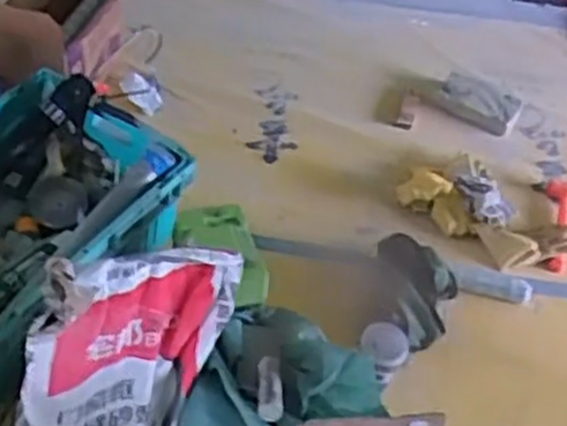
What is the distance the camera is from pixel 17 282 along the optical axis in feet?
4.91

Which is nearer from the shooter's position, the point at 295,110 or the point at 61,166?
the point at 61,166

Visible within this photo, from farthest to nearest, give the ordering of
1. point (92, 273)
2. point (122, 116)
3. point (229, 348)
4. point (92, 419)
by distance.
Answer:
1. point (122, 116)
2. point (229, 348)
3. point (92, 419)
4. point (92, 273)

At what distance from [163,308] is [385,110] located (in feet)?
3.23

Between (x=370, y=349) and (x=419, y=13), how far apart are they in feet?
3.77

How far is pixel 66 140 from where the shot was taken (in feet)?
5.52

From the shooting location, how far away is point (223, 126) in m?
1.98

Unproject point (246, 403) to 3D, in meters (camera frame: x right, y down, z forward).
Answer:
(-0.057, 0.289, 1.315)

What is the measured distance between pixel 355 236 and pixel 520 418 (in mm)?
490

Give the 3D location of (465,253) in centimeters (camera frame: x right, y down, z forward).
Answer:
(37.3, 8.1, 179.4)

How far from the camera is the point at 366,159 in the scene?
6.380ft

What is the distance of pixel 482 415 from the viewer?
1.57 m

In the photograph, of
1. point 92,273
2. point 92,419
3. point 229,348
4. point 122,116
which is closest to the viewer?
point 92,273

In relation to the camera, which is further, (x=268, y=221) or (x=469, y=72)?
(x=469, y=72)

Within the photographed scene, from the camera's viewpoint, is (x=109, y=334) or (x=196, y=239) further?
(x=196, y=239)

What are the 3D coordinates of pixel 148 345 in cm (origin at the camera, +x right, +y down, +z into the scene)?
(-19.9, 19.5, 125.2)

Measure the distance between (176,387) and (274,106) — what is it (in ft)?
2.92

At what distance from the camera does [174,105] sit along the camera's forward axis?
199.0 centimetres

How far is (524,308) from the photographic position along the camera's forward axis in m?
1.71

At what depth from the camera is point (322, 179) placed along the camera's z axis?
6.206ft

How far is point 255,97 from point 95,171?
48.9 cm

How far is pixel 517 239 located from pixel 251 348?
66.6cm

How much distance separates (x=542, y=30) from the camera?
88.56 inches
